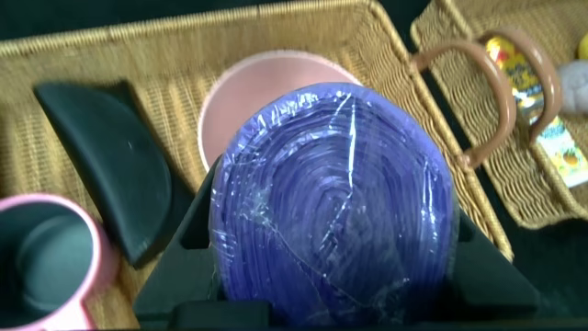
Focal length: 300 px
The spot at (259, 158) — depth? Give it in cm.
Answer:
about 7.3 cm
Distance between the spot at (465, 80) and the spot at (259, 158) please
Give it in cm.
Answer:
about 36.0 cm
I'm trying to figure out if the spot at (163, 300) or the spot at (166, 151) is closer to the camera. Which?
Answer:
the spot at (163, 300)
